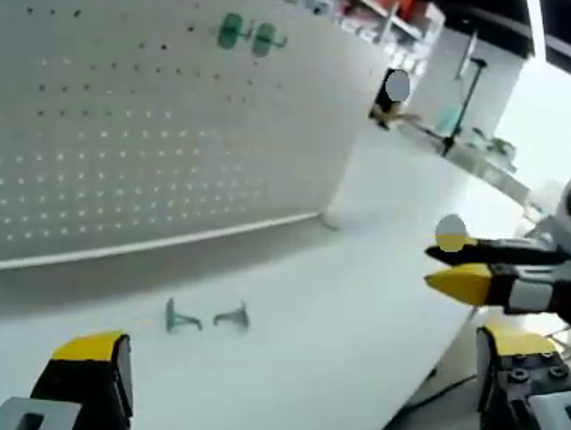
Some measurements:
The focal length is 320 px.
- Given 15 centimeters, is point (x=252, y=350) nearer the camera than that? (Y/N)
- N
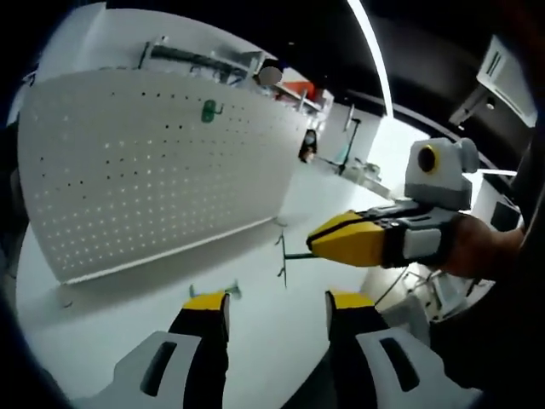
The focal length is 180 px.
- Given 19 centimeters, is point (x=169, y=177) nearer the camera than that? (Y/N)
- N
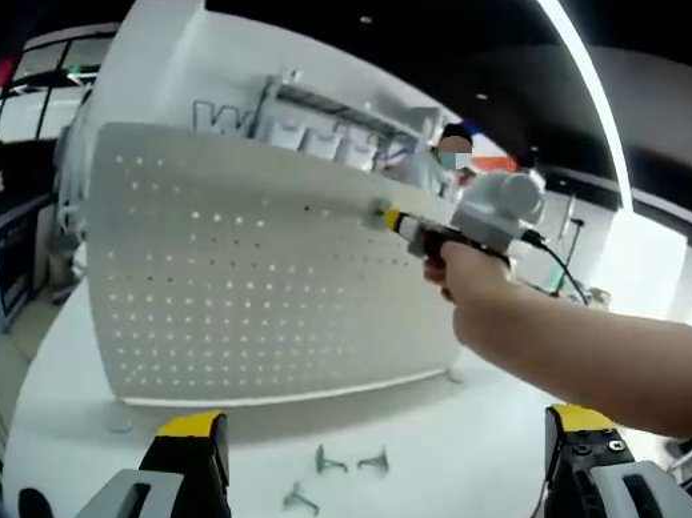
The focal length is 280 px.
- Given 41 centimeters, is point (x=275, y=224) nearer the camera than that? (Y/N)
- Y
